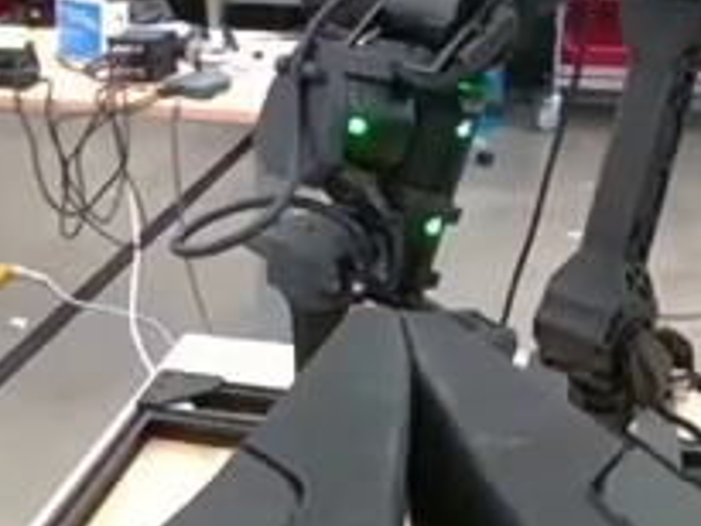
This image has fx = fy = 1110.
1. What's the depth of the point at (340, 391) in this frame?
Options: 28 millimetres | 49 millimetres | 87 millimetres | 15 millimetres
87 millimetres
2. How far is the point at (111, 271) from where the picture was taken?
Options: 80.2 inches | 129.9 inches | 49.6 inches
129.9 inches
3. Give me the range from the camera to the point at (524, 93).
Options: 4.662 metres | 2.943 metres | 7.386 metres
4.662 metres
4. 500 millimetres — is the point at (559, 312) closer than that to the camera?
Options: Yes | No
No
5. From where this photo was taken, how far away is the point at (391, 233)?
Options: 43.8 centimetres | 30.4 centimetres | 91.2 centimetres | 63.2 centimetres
63.2 centimetres
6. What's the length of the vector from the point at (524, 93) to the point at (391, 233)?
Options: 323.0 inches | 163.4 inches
163.4 inches
